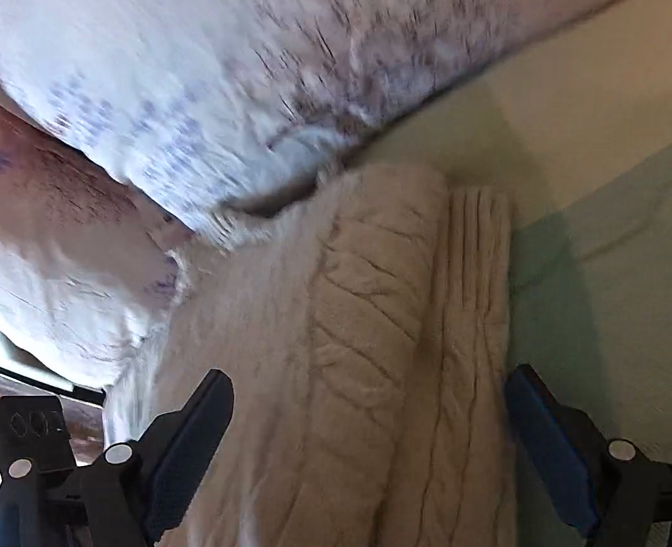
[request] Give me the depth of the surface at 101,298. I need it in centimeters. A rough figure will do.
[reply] 34 centimeters.
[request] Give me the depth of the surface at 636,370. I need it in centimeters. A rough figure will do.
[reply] 8 centimeters.
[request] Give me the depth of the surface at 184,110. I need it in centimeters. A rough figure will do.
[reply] 17 centimeters.
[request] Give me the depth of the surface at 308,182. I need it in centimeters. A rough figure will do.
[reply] 23 centimeters.
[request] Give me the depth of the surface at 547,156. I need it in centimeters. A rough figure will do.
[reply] 12 centimeters.
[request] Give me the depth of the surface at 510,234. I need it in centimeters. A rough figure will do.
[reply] 13 centimeters.
